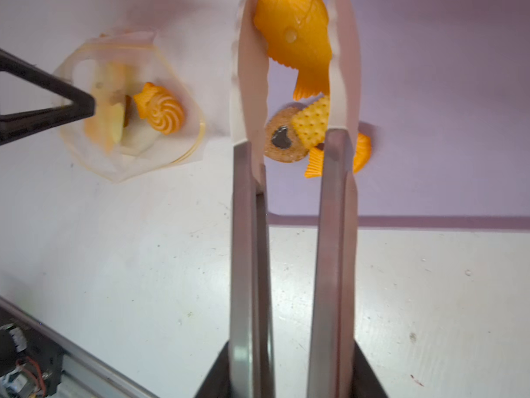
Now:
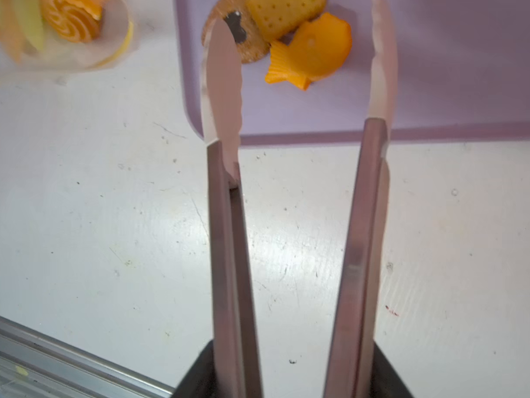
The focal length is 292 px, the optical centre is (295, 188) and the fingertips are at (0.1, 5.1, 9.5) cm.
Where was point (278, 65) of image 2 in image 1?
[314, 165]
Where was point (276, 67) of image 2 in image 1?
[313, 166]
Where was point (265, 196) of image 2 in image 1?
[303, 265]
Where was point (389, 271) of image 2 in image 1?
[412, 341]
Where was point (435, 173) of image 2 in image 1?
[450, 255]
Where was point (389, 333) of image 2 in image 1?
out of view
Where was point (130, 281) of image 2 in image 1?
[190, 330]
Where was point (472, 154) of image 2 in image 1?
[482, 241]
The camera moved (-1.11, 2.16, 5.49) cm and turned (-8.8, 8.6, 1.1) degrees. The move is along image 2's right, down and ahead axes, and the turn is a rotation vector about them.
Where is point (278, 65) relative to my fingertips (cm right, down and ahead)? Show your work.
Same point in image 1: (314, 165)
Lens distortion: small, but non-square pixels can throw off triangulation
Depth ≈ 21.3 cm
Right of the camera ≈ -1.3 cm
Down from the camera ≈ -8.3 cm
Offset = (right, down, depth) - fingertips = (-1.3, -8.3, 21.3) - (0.1, 5.1, 9.5) = (-1.4, -13.4, 11.8) cm
If I closed now, would that point be between the fingertips? no
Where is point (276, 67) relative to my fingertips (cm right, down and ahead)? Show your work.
Same point in image 1: (313, 166)
Lens distortion: small, but non-square pixels can throw off triangulation
Depth ≈ 21.4 cm
Right of the camera ≈ -1.4 cm
Down from the camera ≈ -8.3 cm
Offset = (right, down, depth) - fingertips = (-1.4, -8.3, 21.4) - (0.1, 5.1, 9.5) = (-1.5, -13.4, 11.9) cm
If I closed now, would that point be between the fingertips? no
